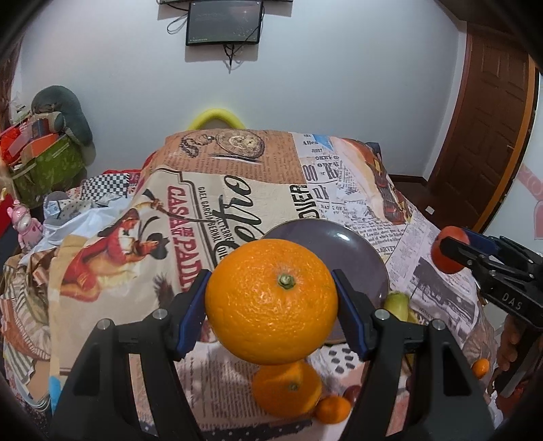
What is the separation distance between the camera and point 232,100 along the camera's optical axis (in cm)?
107.9

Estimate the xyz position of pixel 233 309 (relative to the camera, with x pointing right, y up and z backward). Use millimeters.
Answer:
(-16, -37, -79)

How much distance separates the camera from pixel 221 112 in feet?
3.571

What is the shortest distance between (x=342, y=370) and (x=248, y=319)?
18.3 cm

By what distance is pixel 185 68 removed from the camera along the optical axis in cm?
87.2

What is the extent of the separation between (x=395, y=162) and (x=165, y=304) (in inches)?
79.79

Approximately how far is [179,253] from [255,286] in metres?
0.225

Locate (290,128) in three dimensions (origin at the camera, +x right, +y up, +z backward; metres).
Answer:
(0.119, 0.594, -1.282)

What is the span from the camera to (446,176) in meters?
1.518

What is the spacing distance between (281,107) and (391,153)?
42.79 inches

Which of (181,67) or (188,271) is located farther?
(181,67)

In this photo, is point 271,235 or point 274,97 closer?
point 271,235

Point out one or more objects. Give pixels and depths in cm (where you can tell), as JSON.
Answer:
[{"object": "grey plate", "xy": [360, 251], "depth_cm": 30.1}, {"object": "newspaper-print cloth", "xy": [238, 190], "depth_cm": 41.4}, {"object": "dark grape", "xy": [351, 394]}, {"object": "small mandarin", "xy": [333, 410]}]

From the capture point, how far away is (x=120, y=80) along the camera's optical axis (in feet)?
2.539

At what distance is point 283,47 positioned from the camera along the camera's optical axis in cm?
90.7

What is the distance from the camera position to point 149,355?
49mm

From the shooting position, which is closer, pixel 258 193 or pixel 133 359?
pixel 133 359

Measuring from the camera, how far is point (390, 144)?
4.928 feet
